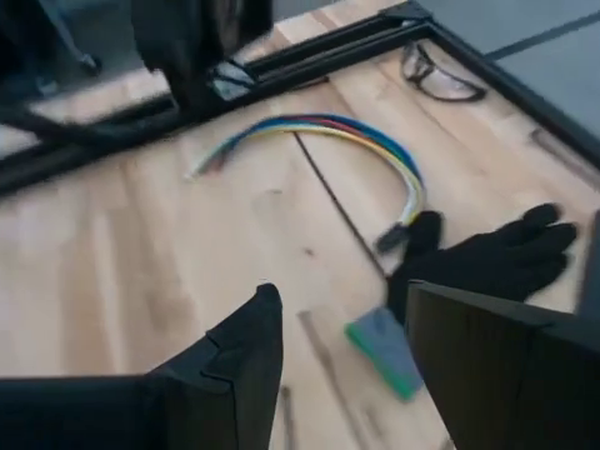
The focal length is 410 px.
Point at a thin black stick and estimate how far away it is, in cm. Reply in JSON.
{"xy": [335, 201], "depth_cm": 45.9}
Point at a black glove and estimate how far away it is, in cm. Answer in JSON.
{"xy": [491, 255], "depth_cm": 36.8}
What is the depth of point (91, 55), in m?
2.099
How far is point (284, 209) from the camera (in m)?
0.461
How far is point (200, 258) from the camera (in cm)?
43.7
